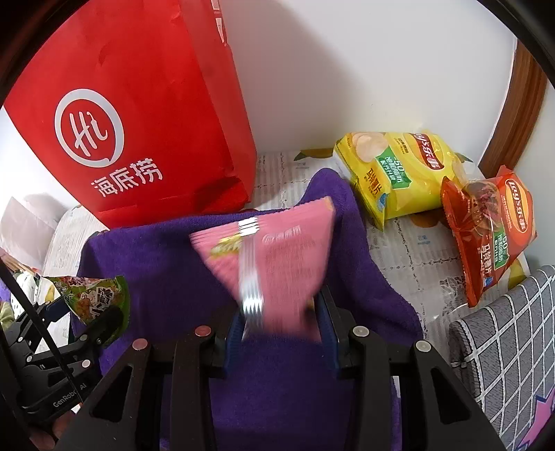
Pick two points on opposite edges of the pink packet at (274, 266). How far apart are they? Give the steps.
Actual size ≈ 6.1 cm
Opposite edges: (260, 215), (293, 335)
Size in the image = √((293 − 260)² + (335 − 215)²) = 124 px
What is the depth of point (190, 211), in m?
0.207
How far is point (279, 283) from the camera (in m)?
0.089
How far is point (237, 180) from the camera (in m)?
0.187
